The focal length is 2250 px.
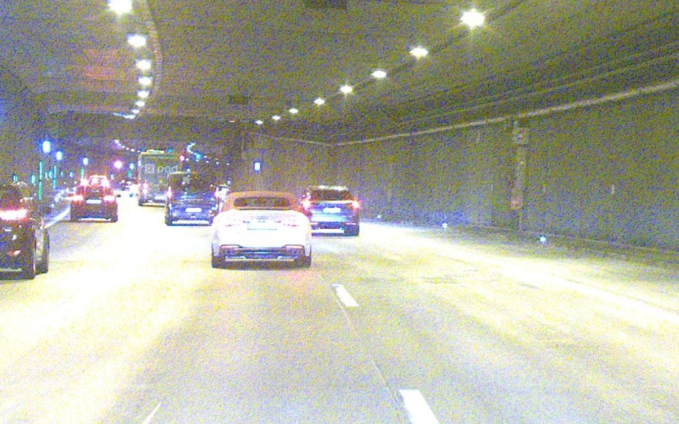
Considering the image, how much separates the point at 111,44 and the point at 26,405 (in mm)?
48241

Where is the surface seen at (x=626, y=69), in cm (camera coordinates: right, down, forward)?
(671, -329, 5233)

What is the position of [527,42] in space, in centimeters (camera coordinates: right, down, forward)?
(454, -408, 5428)

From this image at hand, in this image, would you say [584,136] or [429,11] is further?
[584,136]

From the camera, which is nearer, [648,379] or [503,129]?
[648,379]

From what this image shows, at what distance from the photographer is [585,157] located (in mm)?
59761

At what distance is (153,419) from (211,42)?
46859 millimetres

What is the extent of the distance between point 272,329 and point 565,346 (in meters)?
3.82

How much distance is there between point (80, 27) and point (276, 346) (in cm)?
3692

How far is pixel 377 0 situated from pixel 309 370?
26336 millimetres

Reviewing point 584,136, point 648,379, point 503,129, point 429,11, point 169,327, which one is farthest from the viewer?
point 503,129

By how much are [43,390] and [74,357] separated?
2.97 metres

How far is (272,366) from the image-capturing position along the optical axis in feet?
60.8

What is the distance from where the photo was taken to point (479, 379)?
57.0ft

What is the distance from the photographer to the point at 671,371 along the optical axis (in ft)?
59.1

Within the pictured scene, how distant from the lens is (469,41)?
54.3m

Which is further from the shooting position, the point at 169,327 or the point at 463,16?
the point at 463,16

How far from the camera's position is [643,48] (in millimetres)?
51946

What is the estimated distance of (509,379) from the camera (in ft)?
56.9

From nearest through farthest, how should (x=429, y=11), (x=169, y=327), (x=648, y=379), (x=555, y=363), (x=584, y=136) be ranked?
1. (x=648, y=379)
2. (x=555, y=363)
3. (x=169, y=327)
4. (x=429, y=11)
5. (x=584, y=136)

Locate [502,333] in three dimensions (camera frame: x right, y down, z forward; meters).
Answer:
(1.62, 1.20, 22.29)

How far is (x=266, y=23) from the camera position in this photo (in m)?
51.8

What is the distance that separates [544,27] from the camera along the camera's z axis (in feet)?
161
